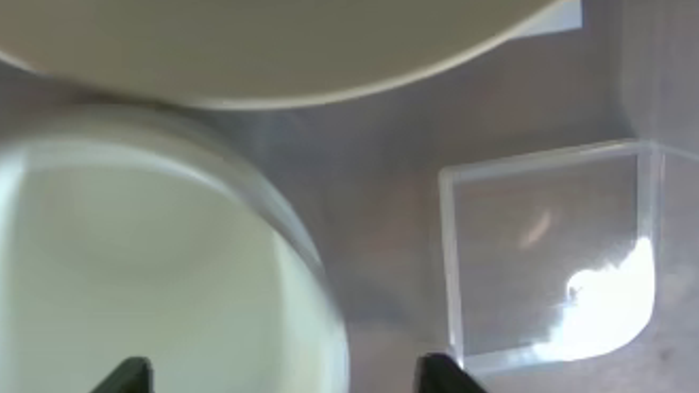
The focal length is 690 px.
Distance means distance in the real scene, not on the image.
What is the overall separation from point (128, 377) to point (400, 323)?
166mm

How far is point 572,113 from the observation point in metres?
0.23

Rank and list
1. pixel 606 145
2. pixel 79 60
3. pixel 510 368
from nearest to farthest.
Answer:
1. pixel 79 60
2. pixel 606 145
3. pixel 510 368

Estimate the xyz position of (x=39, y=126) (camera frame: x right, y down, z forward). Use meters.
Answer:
(-0.090, -0.020, 0.193)

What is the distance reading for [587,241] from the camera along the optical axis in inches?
9.54

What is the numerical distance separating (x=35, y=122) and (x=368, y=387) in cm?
14.4

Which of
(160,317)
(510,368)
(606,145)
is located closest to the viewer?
(160,317)

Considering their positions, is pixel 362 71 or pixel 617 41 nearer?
pixel 362 71

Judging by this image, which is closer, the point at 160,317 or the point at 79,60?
the point at 79,60

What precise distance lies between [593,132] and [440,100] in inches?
2.06

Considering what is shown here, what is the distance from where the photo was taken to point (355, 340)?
243 mm

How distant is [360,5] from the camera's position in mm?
144

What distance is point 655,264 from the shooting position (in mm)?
250

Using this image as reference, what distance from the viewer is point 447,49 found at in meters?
0.13

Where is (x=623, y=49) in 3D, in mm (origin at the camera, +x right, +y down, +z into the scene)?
(85, -46, 220)

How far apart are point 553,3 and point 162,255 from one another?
0.13m

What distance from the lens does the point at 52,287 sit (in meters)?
0.20

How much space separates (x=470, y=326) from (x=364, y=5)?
0.14 metres

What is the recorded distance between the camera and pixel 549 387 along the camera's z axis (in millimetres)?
262

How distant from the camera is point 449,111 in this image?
21.9 centimetres

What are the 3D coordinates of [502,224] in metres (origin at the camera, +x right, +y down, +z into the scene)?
(0.050, 0.009, 0.235)

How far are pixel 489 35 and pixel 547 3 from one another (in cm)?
1.2
